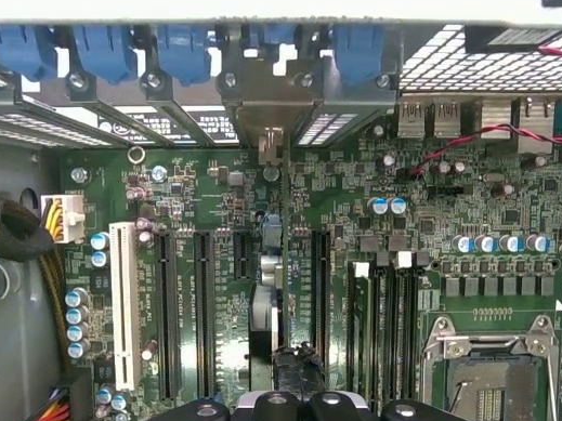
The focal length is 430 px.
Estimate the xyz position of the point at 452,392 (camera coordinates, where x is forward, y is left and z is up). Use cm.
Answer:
(23.1, -9.5, -10.1)

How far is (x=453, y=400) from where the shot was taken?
0.759 ft

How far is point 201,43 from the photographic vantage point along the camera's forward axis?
4.07 inches

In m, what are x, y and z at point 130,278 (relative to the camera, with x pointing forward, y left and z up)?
(0.214, 0.077, -0.035)

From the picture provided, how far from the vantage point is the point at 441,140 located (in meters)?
0.225

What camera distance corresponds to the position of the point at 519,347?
232 millimetres

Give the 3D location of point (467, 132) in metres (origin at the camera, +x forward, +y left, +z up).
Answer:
(0.215, -0.093, 0.039)

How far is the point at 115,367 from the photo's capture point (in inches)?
8.68

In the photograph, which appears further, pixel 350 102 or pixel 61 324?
pixel 61 324

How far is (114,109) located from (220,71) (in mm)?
39

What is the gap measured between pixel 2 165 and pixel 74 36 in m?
0.105

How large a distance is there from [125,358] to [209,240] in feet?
0.245

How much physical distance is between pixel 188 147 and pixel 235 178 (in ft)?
0.094

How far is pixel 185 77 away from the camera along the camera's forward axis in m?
0.108

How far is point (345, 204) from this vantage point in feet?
0.745

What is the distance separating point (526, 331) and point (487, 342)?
0.023 meters

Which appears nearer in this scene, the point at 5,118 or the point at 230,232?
the point at 5,118

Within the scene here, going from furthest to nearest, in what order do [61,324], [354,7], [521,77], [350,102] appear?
1. [61,324]
2. [521,77]
3. [350,102]
4. [354,7]

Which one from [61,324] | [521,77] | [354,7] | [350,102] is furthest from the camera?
[61,324]

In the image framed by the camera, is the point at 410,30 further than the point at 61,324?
No

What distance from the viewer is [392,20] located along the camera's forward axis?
0.077 m

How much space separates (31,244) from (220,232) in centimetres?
8.8

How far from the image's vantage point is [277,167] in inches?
8.78
